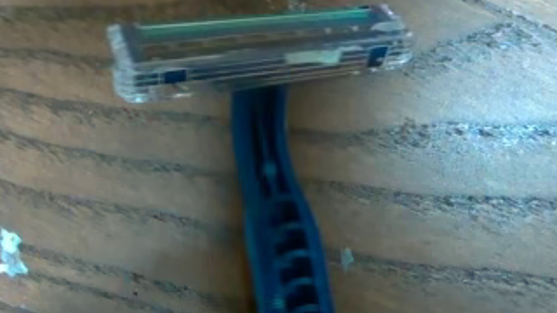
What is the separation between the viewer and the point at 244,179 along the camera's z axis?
9.4cm

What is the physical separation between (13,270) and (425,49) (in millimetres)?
81

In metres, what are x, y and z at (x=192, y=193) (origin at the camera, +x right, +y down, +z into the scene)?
(-0.015, 0.006, 0.099)

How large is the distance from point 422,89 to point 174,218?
0.05 meters

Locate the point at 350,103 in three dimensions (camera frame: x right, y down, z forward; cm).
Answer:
(1.2, -0.9, 9.6)

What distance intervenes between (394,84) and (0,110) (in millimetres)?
68

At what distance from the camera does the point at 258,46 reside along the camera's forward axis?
87mm

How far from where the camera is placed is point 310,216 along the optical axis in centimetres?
9.5

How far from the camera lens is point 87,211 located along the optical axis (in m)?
0.10

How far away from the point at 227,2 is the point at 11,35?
0.04 meters

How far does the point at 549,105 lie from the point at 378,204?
0.03 metres

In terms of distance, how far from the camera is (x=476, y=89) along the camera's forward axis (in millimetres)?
93

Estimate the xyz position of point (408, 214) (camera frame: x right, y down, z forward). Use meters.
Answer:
(0.022, 0.010, 0.095)

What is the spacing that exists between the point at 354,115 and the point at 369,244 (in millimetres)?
22

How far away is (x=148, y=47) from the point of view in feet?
0.28

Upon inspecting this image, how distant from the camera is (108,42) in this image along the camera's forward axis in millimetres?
99

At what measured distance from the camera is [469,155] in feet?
0.31

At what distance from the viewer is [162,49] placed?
8.6 cm
